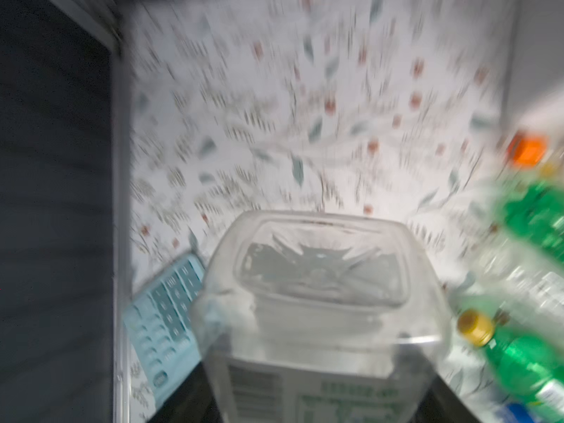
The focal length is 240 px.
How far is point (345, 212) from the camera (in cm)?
29.5
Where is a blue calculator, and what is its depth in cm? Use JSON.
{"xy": [155, 316], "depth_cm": 28.8}
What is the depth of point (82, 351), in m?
0.319
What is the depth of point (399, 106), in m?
0.299
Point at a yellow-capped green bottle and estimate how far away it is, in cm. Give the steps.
Position in the image: (560, 392)
Edges: (525, 404), (559, 354)
Apparent size = sqrt((559 - 525)^2 + (404 - 354)^2) = 60 px
True size: about 5.2 cm
Depth = focal length * true size / apparent size = 240 * 5.2 / 60 = 20.8 cm
